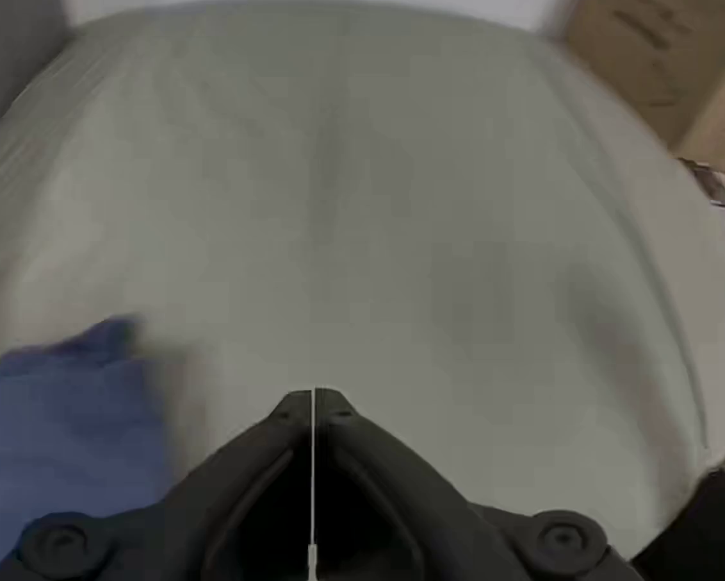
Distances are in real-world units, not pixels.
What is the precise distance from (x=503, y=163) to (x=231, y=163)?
0.347 metres

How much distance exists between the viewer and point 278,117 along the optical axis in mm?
412

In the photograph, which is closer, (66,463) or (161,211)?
(66,463)

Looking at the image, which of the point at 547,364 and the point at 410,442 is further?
the point at 547,364

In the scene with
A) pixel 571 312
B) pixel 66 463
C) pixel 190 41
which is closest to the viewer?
pixel 66 463

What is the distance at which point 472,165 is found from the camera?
1.420ft

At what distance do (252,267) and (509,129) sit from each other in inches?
17.42

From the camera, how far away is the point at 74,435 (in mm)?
185

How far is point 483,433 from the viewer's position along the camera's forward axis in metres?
0.272

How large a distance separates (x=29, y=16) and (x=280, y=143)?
66.1 centimetres

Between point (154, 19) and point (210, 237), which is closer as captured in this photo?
point (210, 237)

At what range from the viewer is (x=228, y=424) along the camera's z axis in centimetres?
23.8

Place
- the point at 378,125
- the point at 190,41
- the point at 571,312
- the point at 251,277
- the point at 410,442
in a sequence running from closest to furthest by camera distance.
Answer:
the point at 410,442 < the point at 251,277 < the point at 571,312 < the point at 378,125 < the point at 190,41

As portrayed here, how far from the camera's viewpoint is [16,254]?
25.0 centimetres

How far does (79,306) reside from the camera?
0.813ft

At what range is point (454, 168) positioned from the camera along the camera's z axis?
16.60 inches

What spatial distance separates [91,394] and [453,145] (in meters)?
0.477

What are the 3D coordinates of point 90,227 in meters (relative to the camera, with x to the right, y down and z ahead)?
(-0.264, -0.055, 0.285)

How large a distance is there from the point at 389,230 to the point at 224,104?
282 mm

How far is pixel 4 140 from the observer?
31.4cm

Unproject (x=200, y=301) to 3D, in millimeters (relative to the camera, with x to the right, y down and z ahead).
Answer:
(-132, 11, 278)

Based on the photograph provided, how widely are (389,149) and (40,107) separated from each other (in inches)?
21.44

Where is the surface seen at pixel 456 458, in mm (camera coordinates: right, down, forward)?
(74, 129, 258)
